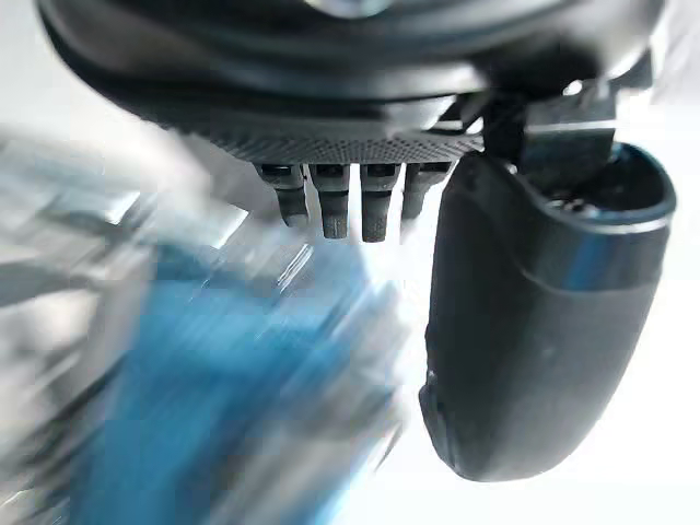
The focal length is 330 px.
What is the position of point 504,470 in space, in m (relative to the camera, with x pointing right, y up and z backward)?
(0.032, -0.045, -0.077)

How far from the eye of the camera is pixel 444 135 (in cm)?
6.2

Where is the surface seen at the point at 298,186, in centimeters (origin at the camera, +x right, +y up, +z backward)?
(-3.1, 4.1, -15.3)

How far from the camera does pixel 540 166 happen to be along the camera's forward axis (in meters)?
0.050

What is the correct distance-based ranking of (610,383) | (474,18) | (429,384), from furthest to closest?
(429,384) → (610,383) → (474,18)

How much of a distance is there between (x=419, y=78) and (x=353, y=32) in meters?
0.010

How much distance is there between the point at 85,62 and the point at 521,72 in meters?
0.059

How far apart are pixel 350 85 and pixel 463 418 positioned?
2.77 inches

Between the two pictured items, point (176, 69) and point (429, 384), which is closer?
point (176, 69)

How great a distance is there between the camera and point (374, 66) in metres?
0.044

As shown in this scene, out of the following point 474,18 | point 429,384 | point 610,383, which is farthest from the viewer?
point 429,384

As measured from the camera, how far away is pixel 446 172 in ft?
0.403

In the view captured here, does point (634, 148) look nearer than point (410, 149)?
Yes

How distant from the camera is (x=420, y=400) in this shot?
0.095m

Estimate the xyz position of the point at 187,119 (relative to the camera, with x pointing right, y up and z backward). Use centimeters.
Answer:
(-2.8, 2.5, -5.3)

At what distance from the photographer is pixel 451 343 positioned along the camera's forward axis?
0.232ft

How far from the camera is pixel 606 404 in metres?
0.065

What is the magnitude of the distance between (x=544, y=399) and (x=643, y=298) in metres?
0.025

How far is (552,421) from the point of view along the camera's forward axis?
66mm

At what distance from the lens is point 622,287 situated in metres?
0.047
